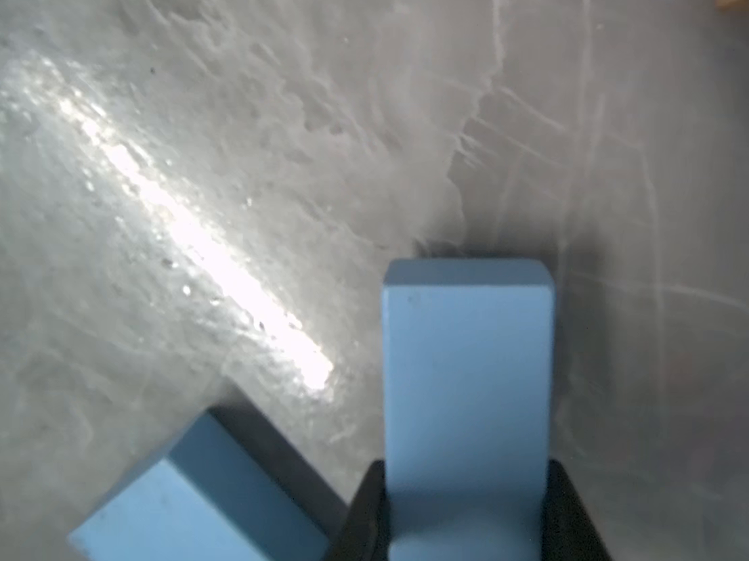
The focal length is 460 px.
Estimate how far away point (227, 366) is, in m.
0.10
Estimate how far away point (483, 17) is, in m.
0.09
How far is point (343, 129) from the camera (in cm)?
9.0
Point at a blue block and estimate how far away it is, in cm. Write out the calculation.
Location: (452, 544)
Edge pixels: (385, 433), (548, 433)
Apparent size = 548 − 385 = 163 px
Physical size ≈ 2.8 cm
Distance from the camera = focal length × physical size / apparent size = 460 × 2.8 / 163 = 7.9 cm
